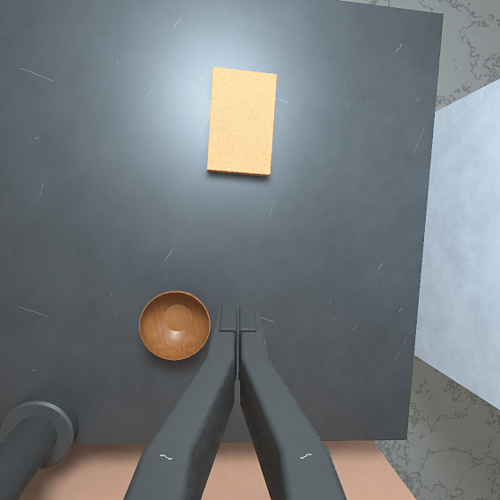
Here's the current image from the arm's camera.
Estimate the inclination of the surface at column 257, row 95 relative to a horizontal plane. About 0°.
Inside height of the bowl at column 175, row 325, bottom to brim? About 0.036 metres.
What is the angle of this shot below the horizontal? About 83°.
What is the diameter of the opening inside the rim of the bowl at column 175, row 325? About 0.083 metres.
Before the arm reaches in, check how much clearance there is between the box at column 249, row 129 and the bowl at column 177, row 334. About 0.155 metres.
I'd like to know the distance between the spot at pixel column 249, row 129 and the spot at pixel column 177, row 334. About 0.282 metres.
